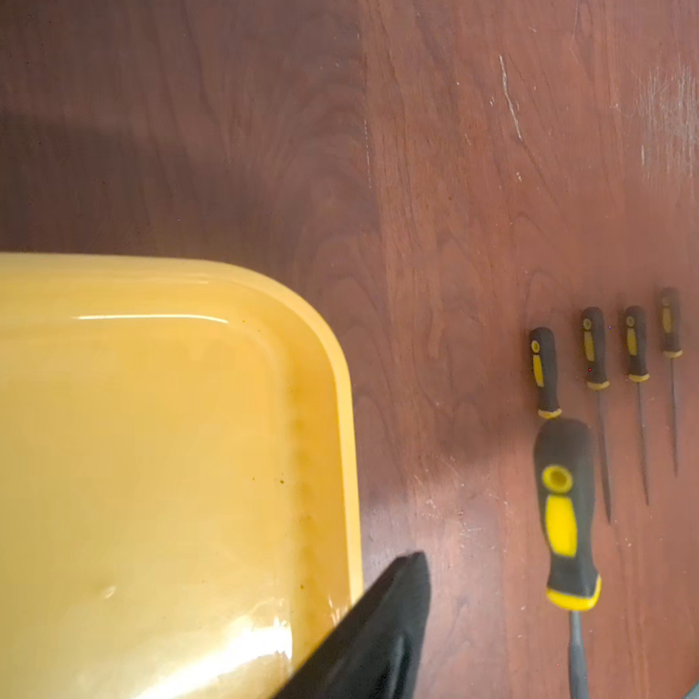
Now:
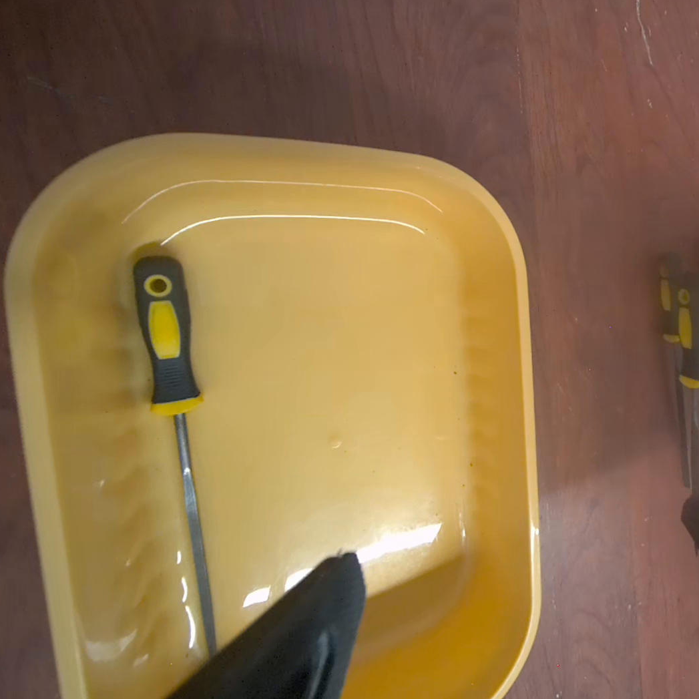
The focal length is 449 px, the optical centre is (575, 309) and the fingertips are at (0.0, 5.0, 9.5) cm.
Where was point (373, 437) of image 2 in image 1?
[163, 574]
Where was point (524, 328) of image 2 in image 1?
[345, 444]
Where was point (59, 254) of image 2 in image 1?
out of view
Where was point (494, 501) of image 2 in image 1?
[323, 628]
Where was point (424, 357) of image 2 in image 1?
[239, 468]
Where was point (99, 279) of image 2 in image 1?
out of view
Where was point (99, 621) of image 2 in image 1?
out of view
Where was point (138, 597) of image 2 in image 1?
out of view
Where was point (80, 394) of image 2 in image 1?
out of view
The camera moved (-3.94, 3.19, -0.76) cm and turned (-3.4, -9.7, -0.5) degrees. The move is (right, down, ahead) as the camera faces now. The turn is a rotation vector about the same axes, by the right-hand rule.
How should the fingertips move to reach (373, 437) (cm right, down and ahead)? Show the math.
In image 1: (163, 574)
Lens distortion: small
With the camera's turn undone = (163, 574) rotated by (3.4, 9.7, 0.5) degrees = (293, 507)
Disparity in x = 293 - 373 = -80 px
Pixels from centre = 293 - 575 = -282 px
Depth = (focal length * move right - pixels from centre * move ahead) / disparity = (449 * (-3.94) - (-282) * (-0.76)) / (-80) = (-1769.06 - 214.32) / (-80) = -1983.38 / (-80) = 24.8 cm
Right of the camera ~ -11.1 cm
Down from the camera ~ 6.6 cm
From the fingertips = (right, down, depth) - fingertips = (-11.1, 6.6, 24.8) - (0.0, 5.0, 9.5) = (-11.1, 1.6, 15.3) cm
Between the fingers? no
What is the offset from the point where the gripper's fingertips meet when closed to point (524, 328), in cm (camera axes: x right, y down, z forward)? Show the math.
In image 1: (345, 444)
Lens distortion: small
With the camera's turn undone = (345, 444) rotated by (3.4, 9.7, 0.5) degrees = (436, 406)
Disparity in x = 436 - 524 = -88 px
Pixels from centre = 436 - 575 = -139 px
Depth = (focal length * move right - pixels from centre * move ahead) / disparity = (449 * (-3.94) - (-139) * (-0.76)) / (-88) = (-1769.06 - 105.64) / (-88) = -1874.7 / (-88) = 21.3 cm
Right of the camera = (x - centre x) * depth / focal length = (524 - 575) * 21.3 / 449 = -2.4 cm
Down from the camera = (y - centre y) * depth / focal length = (328 - 309) * 21.3 / 449 = 0.9 cm
From the fingertips = (right, down, depth) - fingertips = (-2.4, 0.9, 21.3) - (0.0, 5.0, 9.5) = (-2.4, -4.1, 11.8) cm
Between the fingers? no
